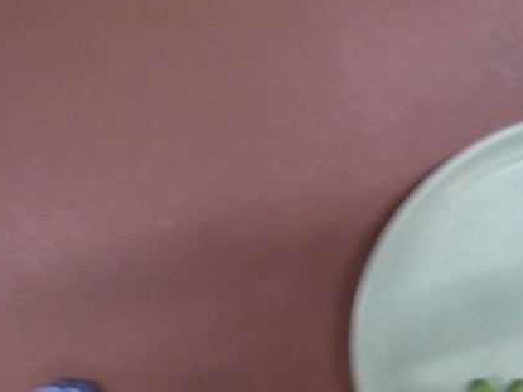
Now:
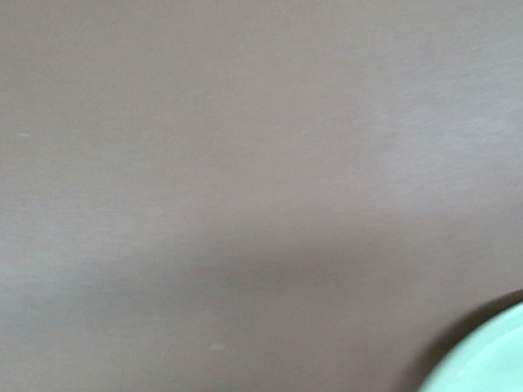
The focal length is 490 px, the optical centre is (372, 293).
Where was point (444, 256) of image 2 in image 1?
[396, 109]
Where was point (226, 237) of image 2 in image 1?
[162, 102]
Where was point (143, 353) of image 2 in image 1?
[87, 236]
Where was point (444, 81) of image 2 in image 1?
out of view
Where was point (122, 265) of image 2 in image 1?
[55, 139]
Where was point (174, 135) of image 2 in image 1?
out of view
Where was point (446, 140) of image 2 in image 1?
out of view
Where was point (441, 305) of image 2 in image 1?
[397, 164]
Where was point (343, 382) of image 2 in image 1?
[299, 255]
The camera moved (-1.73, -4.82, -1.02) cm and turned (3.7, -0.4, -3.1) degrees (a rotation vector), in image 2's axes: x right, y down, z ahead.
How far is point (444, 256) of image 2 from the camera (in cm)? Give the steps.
Same point in image 1: (396, 109)
Lens distortion: small
With the camera's turn undone = (396, 109) rotated by (-3.7, 0.4, 3.1) degrees = (408, 146)
Disparity in y = 146 - 256 = -110 px
Pixels from centre = 146 - 293 = -147 px
Depth = (focal length * move down - pixels from centre * move ahead) / disparity = (490 * (-4.82) - (-147) * (-1.02)) / (-110) = (-2361.8 - 149.94) / (-110) = -2511.74 / (-110) = 22.8 cm
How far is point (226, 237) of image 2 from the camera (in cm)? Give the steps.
Same point in image 1: (162, 102)
Lens distortion: small
With the camera's turn undone = (162, 102) rotated by (-3.7, 0.4, 3.1) degrees = (180, 127)
Disparity in y = 127 - 237 = -110 px
Pixels from centre = 127 - 293 = -166 px
Depth = (focal length * move down - pixels from centre * move ahead) / disparity = (490 * (-4.82) - (-166) * (-1.02)) / (-110) = (-2361.8 - 169.32) / (-110) = -2531.12 / (-110) = 23.0 cm
